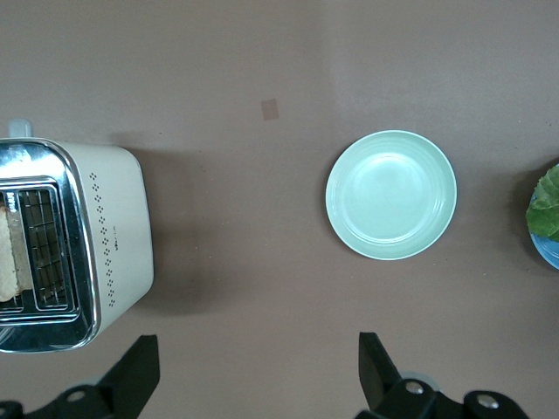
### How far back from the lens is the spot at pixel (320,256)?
555 millimetres

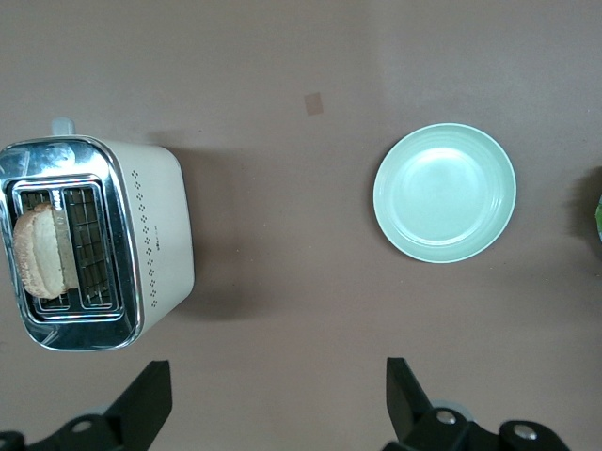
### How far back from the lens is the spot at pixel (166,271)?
476 millimetres

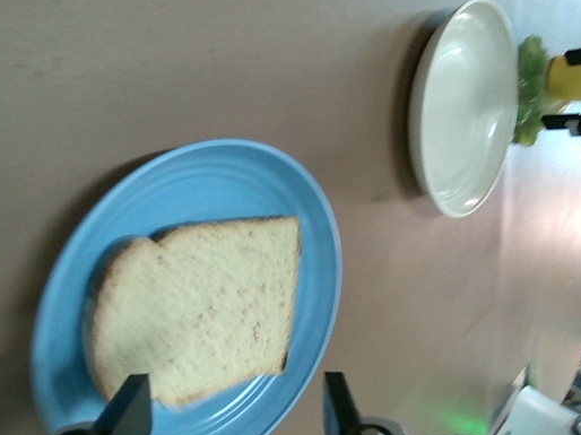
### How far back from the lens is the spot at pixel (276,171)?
272 millimetres

